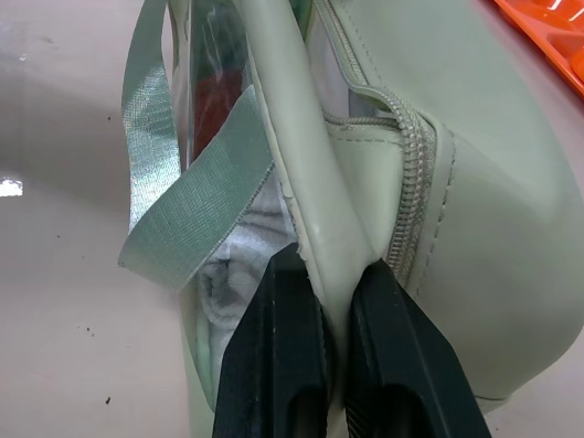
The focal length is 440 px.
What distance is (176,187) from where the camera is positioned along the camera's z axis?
11.6 cm

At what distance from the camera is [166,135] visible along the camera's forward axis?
0.16 m

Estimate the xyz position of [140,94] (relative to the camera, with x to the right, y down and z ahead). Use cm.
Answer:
(-5.7, -4.7, 16.2)

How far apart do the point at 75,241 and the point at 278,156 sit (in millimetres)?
178

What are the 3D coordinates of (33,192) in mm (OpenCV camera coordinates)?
(-142, -14, 232)

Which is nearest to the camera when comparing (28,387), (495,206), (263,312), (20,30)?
(263,312)

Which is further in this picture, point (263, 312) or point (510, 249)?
point (510, 249)

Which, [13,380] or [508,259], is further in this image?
[13,380]

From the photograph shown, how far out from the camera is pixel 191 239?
0.13m

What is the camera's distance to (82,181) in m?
0.24

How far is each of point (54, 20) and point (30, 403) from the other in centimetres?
29.1

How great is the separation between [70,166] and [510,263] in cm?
23.9

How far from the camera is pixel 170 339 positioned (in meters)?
0.20

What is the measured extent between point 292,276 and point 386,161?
0.103 feet

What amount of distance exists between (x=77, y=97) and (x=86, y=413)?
20.6 cm

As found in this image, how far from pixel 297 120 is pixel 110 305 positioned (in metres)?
0.16

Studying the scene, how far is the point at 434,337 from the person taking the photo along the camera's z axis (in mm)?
65

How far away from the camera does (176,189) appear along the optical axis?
116mm

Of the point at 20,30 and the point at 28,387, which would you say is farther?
the point at 20,30

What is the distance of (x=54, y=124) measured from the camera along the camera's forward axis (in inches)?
10.51

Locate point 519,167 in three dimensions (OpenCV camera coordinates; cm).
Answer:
(5.3, -1.2, 10.3)

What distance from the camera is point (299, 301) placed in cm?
6.7

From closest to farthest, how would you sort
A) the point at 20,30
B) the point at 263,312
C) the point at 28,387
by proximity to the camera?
the point at 263,312 < the point at 28,387 < the point at 20,30
